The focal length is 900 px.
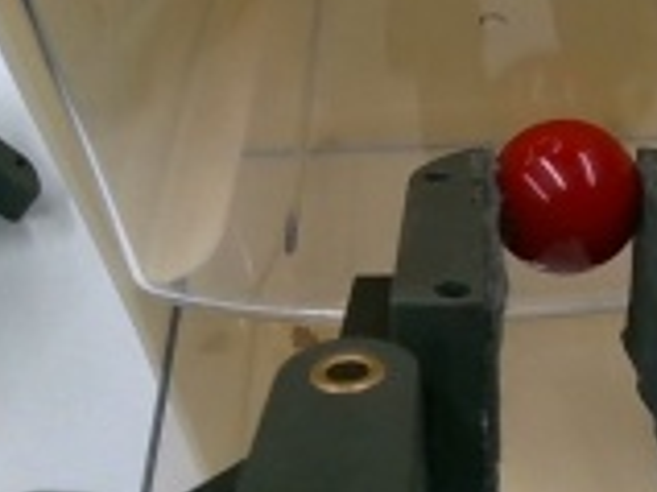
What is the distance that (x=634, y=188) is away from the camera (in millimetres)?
99

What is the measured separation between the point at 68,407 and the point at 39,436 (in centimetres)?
1.0

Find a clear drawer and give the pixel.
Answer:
[522,109]

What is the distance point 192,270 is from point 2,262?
17.8 centimetres

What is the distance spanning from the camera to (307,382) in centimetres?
6.9

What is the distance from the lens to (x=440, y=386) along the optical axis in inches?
2.92

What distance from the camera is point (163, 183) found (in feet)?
0.446

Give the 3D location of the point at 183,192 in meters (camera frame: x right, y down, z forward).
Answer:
(-0.021, -0.008, 0.137)

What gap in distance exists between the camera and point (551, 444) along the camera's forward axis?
223 millimetres

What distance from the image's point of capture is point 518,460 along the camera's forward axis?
8.71 inches

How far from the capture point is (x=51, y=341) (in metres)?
0.280

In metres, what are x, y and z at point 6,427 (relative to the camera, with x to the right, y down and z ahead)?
(-0.083, 0.047, 0.261)

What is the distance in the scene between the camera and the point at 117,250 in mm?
145
